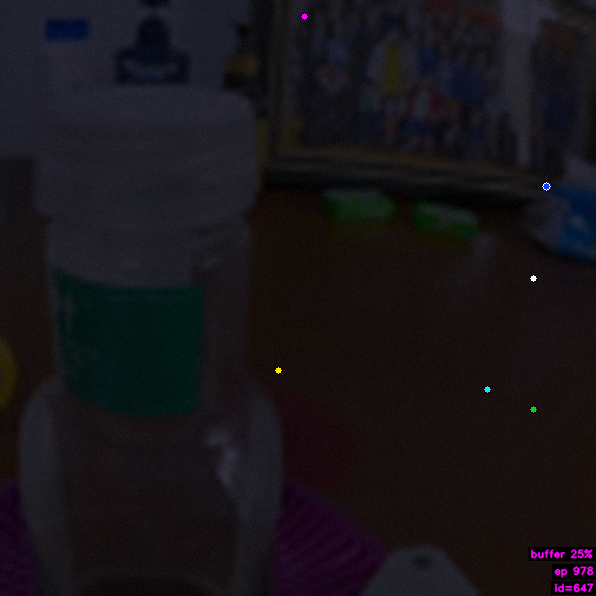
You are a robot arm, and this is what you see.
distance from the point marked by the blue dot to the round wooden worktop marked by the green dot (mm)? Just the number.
540
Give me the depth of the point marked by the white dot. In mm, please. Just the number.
614
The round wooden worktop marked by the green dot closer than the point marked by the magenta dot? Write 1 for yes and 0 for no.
1
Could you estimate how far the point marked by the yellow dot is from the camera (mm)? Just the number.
392
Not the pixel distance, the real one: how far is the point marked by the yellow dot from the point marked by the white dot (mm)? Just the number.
368
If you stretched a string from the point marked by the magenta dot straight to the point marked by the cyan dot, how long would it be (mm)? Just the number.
500
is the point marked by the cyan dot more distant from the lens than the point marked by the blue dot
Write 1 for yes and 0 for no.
0
